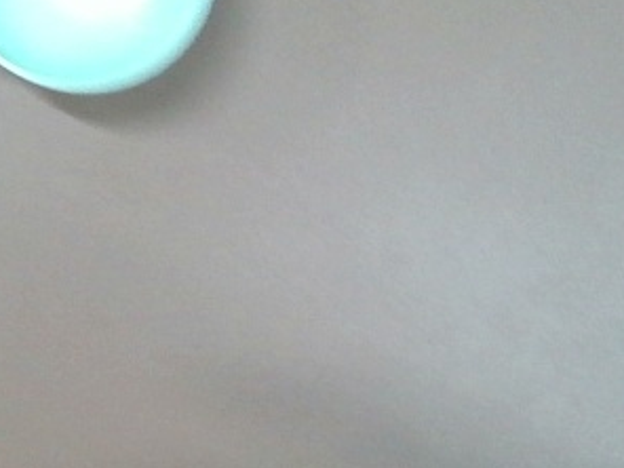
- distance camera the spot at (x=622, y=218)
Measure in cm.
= 53.6
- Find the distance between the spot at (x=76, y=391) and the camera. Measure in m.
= 0.462
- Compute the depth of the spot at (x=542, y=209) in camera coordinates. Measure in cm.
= 52.3
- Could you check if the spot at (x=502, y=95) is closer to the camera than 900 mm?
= Yep
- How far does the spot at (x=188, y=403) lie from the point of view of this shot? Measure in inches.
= 18.9
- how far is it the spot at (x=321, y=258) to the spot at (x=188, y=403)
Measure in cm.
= 11.7
